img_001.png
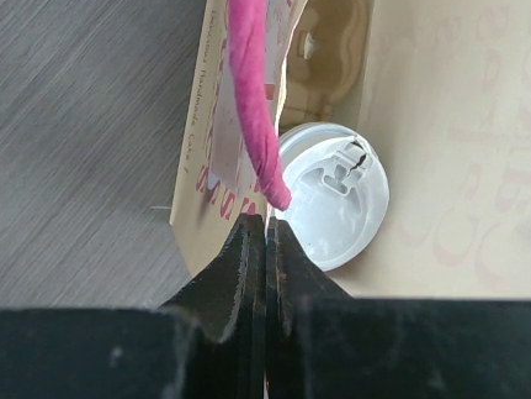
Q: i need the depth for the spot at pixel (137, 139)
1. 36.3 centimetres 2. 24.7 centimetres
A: 1. 36.3 centimetres
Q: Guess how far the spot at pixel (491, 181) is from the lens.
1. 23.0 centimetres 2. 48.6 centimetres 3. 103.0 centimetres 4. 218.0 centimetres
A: 1. 23.0 centimetres
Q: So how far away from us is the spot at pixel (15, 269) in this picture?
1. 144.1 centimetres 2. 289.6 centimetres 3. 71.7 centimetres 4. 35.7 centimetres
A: 4. 35.7 centimetres
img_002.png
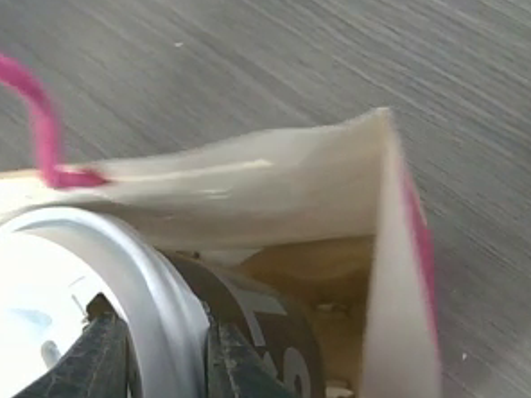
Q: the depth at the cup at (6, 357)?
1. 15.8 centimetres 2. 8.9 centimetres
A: 1. 15.8 centimetres
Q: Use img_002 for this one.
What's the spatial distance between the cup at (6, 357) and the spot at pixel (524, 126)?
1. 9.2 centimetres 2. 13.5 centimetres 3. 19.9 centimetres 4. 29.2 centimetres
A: 4. 29.2 centimetres
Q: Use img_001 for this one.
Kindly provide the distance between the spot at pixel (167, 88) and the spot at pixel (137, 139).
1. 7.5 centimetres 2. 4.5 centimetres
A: 2. 4.5 centimetres
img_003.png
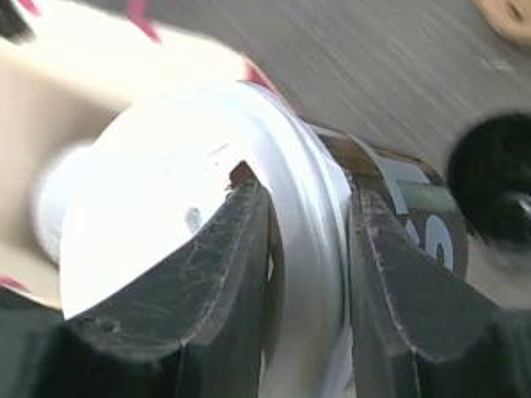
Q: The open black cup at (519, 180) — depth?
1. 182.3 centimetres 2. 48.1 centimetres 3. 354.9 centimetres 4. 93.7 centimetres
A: 2. 48.1 centimetres
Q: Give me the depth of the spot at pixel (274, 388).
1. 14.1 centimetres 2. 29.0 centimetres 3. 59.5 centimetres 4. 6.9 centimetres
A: 1. 14.1 centimetres
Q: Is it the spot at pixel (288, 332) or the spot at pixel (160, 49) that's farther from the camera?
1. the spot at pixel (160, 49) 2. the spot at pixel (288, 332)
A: 1. the spot at pixel (160, 49)
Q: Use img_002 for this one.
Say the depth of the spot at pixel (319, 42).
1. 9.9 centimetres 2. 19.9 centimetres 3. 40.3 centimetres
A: 3. 40.3 centimetres
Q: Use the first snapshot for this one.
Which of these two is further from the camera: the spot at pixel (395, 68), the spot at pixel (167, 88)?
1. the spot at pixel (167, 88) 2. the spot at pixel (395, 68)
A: 1. the spot at pixel (167, 88)
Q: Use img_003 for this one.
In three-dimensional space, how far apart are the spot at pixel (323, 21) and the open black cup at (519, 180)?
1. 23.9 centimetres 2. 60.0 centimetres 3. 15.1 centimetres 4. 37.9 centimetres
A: 1. 23.9 centimetres
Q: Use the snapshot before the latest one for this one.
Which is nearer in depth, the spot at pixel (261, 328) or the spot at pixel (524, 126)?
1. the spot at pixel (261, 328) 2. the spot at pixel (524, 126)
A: 1. the spot at pixel (261, 328)
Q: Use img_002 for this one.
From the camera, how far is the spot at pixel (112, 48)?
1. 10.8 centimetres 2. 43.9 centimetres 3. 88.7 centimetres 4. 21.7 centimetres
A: 2. 43.9 centimetres
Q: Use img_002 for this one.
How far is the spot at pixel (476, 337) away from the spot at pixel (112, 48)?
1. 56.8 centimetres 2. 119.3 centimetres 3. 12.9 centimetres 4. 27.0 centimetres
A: 4. 27.0 centimetres
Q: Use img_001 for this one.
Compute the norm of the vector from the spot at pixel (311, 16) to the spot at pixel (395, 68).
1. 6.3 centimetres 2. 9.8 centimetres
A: 2. 9.8 centimetres
